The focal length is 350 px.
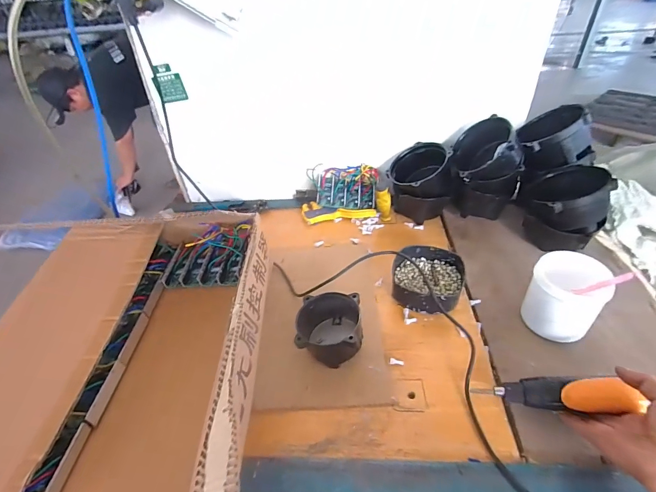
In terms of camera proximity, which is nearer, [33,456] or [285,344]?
[33,456]

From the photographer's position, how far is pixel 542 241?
2.243 feet

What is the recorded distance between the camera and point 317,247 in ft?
2.456

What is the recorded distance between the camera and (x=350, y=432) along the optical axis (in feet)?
1.501

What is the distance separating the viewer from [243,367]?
44.1 cm

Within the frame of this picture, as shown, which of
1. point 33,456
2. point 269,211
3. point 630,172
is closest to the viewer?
point 33,456

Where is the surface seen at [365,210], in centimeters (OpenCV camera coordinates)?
(8.8, -8.3, 82.0)

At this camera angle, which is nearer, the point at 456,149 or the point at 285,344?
the point at 285,344

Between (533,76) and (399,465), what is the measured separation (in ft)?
2.467

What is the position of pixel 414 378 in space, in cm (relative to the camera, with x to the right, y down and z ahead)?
(12.5, 19.3, 50.7)

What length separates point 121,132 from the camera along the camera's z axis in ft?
7.123

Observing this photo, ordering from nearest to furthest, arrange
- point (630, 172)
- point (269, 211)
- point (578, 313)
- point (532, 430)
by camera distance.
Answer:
point (532, 430) < point (578, 313) < point (269, 211) < point (630, 172)

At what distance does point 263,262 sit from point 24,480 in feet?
1.208

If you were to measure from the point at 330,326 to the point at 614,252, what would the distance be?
57.0 cm

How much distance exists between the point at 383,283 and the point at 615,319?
375 millimetres

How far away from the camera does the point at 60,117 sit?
1.983 metres

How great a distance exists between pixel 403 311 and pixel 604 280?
287 mm

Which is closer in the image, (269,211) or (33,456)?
(33,456)

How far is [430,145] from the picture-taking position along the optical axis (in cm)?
76.7

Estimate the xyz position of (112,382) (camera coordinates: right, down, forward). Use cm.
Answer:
(-28.5, 18.0, 46.1)

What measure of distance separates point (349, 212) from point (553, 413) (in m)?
0.530

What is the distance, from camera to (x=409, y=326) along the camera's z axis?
57.4cm

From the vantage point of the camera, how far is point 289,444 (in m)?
0.447
